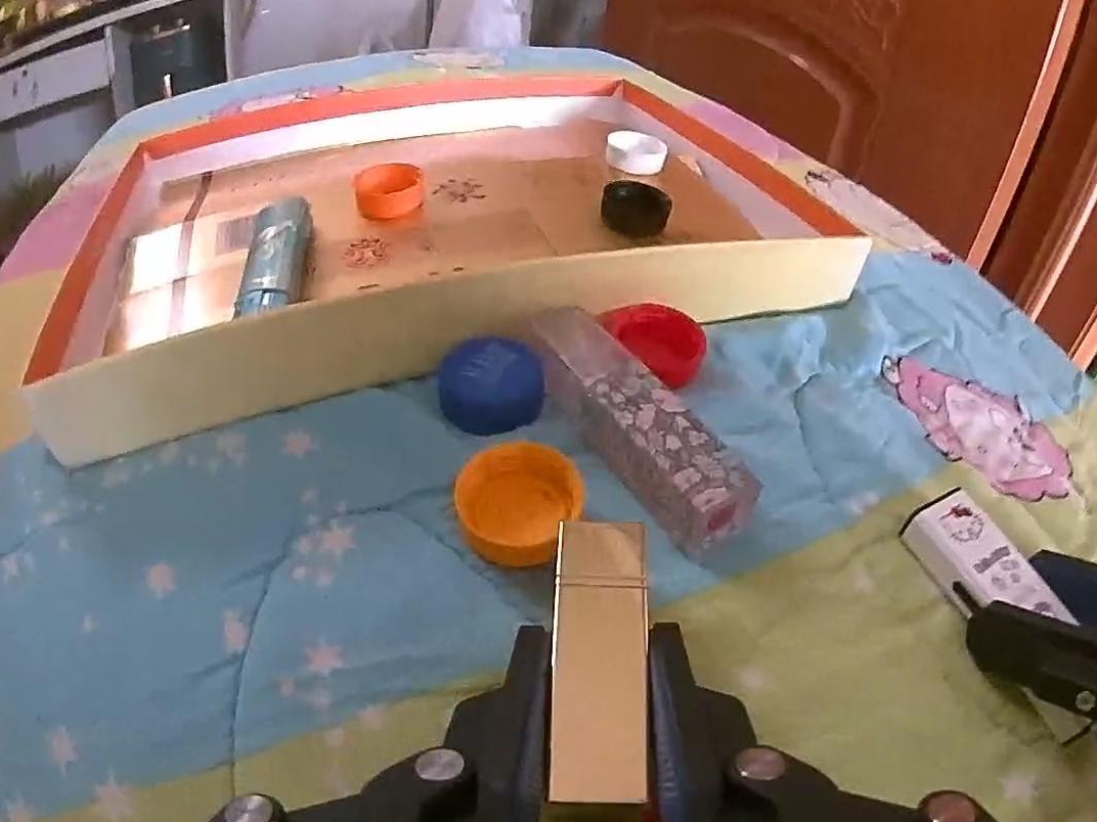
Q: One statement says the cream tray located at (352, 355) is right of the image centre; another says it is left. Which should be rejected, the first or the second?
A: the first
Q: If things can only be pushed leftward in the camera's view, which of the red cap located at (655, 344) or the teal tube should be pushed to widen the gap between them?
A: the teal tube
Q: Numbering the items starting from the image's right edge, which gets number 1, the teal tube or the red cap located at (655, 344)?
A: the red cap
